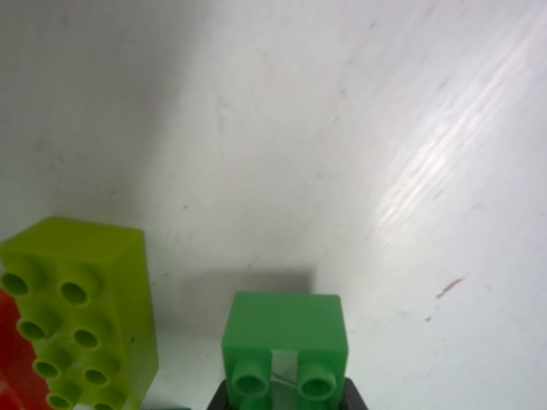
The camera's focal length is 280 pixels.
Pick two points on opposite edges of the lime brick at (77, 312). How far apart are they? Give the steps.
Real size ≈ 6.4 cm
Endpoints: (67, 219), (88, 406)
Size in pixels = sqrt((88 - 67)^2 + (406 - 219)^2) = 188 px
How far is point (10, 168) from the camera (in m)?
0.09
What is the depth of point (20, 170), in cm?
8.6
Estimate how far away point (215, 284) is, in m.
0.10
